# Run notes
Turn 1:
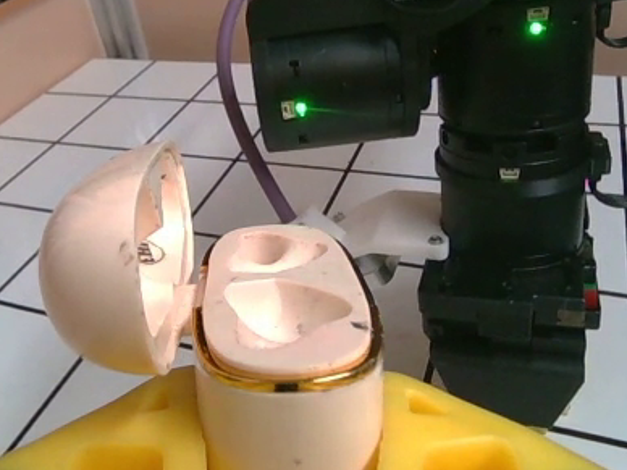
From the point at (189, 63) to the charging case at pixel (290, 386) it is 0.713 m.
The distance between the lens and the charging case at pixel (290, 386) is 0.065 m.
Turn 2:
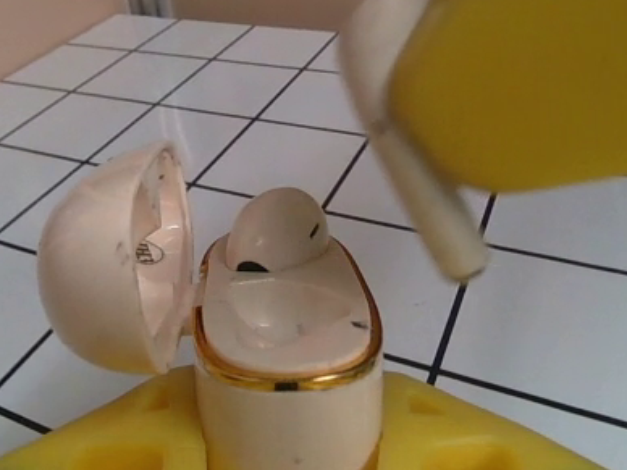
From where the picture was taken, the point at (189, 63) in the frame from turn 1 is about 0.730 m away.
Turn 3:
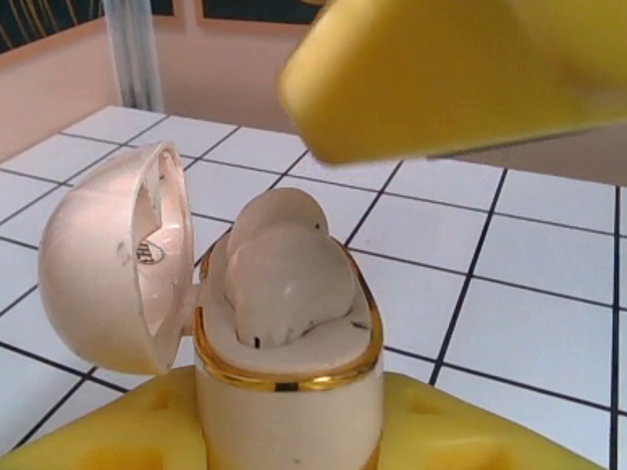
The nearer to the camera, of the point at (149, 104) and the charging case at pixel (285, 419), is the charging case at pixel (285, 419).
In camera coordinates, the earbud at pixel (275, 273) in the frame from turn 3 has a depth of 0.072 m.
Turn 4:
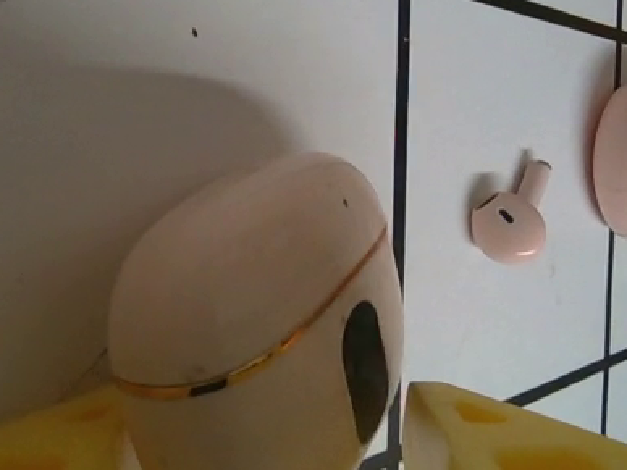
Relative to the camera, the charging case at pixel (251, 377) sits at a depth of 0.071 m.
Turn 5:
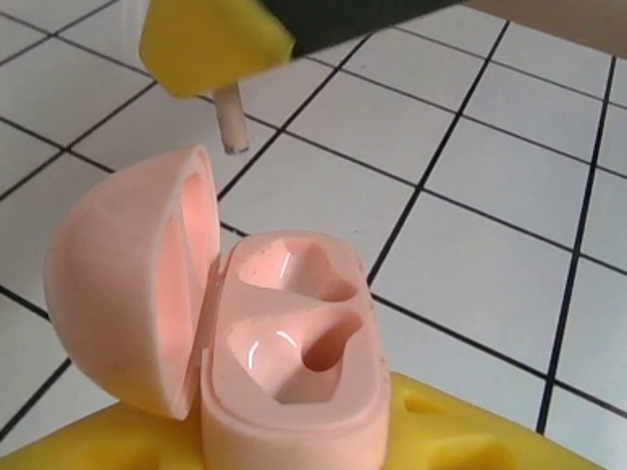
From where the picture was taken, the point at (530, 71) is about 0.546 m away.
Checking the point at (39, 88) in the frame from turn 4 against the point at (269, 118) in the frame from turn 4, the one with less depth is the point at (39, 88) in the frame from turn 4.
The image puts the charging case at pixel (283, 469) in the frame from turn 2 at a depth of 0.068 m.
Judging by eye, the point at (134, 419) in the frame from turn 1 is 0.075 m from the camera.
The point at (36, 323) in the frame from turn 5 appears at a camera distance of 0.296 m.
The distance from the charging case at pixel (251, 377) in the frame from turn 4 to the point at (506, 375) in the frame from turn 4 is 0.112 m.
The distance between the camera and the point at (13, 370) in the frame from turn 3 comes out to 0.409 m.
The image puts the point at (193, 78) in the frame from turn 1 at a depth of 0.699 m.
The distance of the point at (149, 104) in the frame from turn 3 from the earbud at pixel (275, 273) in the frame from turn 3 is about 0.819 m.
